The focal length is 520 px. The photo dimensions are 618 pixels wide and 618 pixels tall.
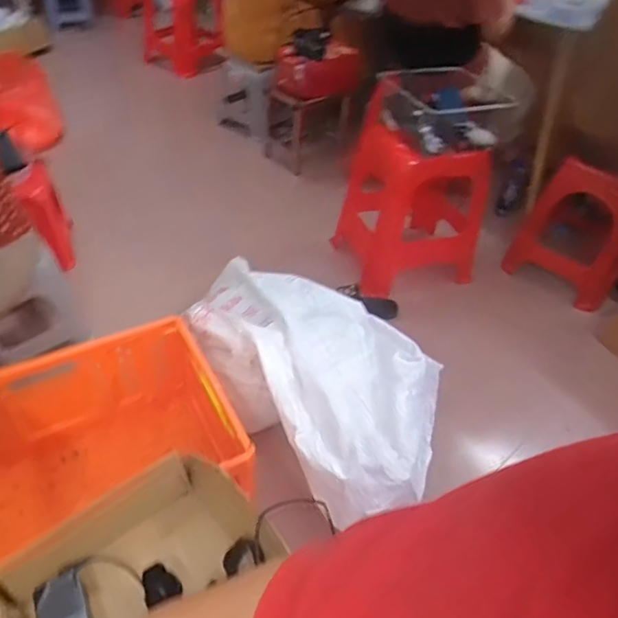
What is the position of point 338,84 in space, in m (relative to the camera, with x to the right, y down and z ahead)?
(0.123, -0.945, 2.195)

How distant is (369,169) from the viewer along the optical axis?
1.688 meters

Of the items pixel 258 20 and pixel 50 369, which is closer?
pixel 50 369

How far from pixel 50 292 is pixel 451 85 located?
133.2cm

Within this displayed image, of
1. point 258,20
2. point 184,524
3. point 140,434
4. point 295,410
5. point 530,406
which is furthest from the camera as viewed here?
point 258,20

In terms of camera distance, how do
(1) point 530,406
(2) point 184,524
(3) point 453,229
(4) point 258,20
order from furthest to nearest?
(4) point 258,20, (3) point 453,229, (1) point 530,406, (2) point 184,524

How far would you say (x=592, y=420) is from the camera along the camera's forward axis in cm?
138.4

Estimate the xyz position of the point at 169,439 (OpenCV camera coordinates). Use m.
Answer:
(-0.330, 0.310, 1.238)

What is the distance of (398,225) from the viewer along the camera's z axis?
1.700 meters

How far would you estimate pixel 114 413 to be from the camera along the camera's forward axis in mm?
1207

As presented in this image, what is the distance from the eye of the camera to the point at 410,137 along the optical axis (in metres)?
1.497

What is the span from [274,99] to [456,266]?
3.392ft

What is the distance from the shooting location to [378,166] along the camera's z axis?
1644 mm

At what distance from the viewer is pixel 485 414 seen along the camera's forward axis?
60.42 inches

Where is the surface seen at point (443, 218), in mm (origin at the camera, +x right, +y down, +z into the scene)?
(496, -332, 1921)

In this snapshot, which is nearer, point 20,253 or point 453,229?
point 20,253

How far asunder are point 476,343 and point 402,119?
2.344 feet

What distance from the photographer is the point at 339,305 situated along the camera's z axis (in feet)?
4.318

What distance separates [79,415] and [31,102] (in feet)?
5.677

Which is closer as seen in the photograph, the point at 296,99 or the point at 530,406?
the point at 530,406

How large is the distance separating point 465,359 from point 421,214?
2.278ft

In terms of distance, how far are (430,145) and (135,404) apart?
103.7 cm

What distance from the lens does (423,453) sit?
1.107 meters
